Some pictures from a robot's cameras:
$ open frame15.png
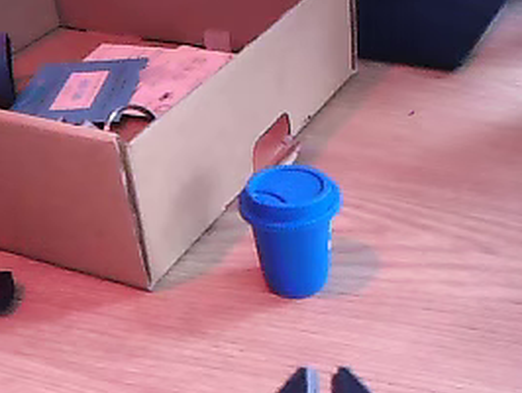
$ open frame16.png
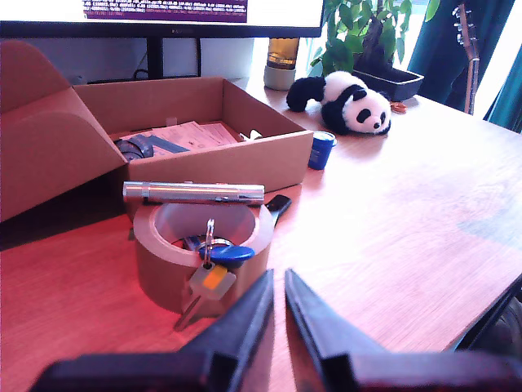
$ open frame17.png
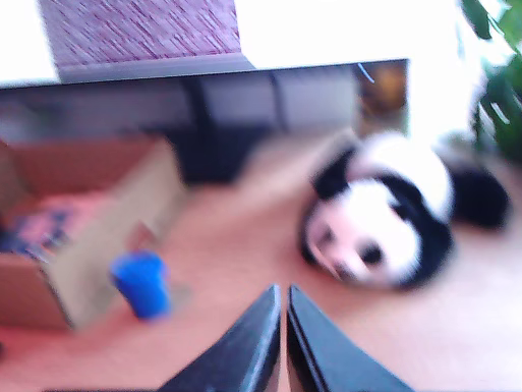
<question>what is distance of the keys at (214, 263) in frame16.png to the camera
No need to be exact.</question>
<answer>24 cm or so.</answer>
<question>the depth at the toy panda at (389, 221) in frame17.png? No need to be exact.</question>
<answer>31 cm or so.</answer>
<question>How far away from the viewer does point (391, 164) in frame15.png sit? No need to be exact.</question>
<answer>Looks like 41 cm.</answer>
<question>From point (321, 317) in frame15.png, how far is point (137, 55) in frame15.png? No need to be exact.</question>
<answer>Close to 25 cm.</answer>
